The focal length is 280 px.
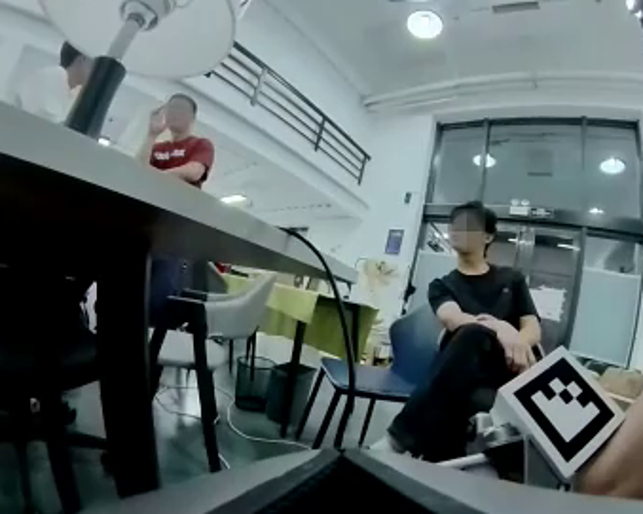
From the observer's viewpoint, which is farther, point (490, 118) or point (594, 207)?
point (490, 118)

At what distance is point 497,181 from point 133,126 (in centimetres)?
527.3

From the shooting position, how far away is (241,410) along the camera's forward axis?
1405 mm

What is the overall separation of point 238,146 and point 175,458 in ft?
11.170

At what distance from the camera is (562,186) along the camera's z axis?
11.594 ft

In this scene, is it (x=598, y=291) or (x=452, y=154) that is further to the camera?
(x=452, y=154)

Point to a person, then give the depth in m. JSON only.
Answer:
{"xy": [482, 330], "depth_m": 0.658}

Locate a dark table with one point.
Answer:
[18,139]

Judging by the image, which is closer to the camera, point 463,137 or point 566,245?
point 566,245

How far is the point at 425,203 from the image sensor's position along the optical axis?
4.813 metres

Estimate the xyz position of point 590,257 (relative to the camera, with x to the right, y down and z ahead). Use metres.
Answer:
(3.710, -0.166, 3.095)

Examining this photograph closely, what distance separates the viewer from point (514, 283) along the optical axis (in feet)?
3.454

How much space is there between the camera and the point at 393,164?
5125 mm

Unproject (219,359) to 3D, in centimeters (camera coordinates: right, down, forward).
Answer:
(-36.5, 35.0, 93.5)

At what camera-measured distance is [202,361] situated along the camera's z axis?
79.7 centimetres

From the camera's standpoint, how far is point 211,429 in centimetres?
79.1

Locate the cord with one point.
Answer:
(344,327)

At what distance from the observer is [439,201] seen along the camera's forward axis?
4.719m

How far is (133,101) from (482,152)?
499.1 cm

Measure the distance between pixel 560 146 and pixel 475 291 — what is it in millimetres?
4470
